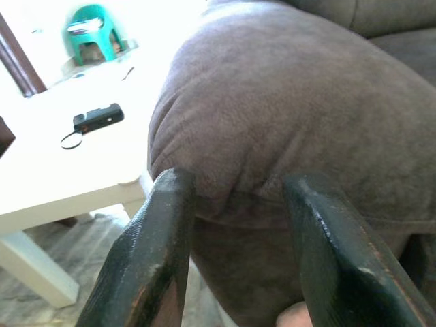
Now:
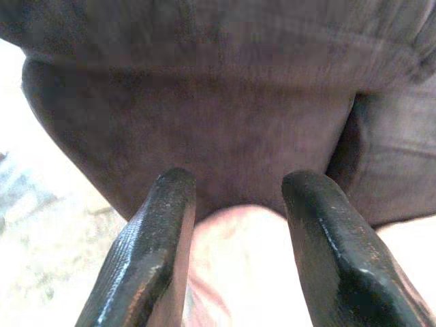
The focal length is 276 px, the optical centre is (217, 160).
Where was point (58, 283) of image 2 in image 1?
out of view
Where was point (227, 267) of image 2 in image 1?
out of view
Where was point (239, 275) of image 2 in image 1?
out of view
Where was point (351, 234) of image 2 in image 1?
on the gripper
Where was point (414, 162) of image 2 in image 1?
out of view
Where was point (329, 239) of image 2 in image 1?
on the gripper
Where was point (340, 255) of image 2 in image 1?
on the gripper
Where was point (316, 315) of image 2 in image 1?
on the gripper
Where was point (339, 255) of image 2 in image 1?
on the gripper
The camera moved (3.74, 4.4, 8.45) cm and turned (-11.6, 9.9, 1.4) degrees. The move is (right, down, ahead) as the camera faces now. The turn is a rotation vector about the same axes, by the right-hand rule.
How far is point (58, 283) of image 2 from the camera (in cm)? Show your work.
Match in image 1: out of view, so can't triangulate
Depth by eye ~ 52.5 cm
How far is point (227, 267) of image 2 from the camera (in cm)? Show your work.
Match in image 1: out of view, so can't triangulate
Depth by eye ~ 23.3 cm
